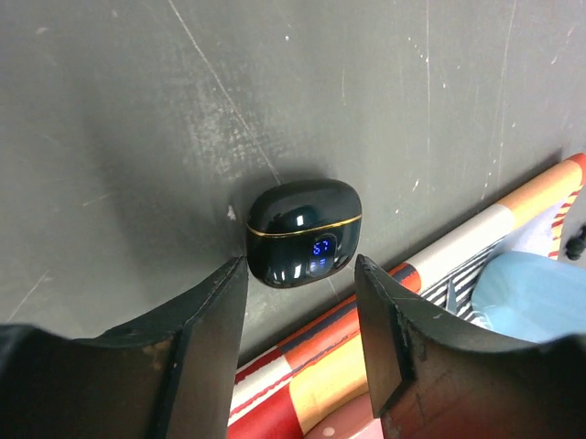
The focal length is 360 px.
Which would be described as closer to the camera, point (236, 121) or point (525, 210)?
point (236, 121)

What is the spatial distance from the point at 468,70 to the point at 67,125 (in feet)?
0.632

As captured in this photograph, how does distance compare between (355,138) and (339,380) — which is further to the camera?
(339,380)

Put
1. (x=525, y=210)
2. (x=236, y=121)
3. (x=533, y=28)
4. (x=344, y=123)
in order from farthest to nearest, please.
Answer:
(x=525, y=210)
(x=533, y=28)
(x=344, y=123)
(x=236, y=121)

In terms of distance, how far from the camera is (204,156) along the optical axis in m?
0.129

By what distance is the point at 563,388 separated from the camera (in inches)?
1.35

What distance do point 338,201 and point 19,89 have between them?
0.107 m

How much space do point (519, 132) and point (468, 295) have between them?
0.426ft

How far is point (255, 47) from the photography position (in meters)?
0.125

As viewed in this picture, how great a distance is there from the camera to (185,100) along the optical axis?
11.9 cm

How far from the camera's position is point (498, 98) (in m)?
0.219

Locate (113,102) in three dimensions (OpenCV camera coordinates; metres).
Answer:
(-0.056, -0.035, 0.107)

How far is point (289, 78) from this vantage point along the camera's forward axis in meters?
0.137

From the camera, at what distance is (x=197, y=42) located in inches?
4.51

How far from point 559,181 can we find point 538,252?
0.273 ft

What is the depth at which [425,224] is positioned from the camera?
222 millimetres

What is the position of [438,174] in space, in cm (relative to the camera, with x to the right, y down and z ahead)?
(8.3, -2.7, 21.1)

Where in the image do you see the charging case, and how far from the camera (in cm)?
[302,233], 13.7 cm
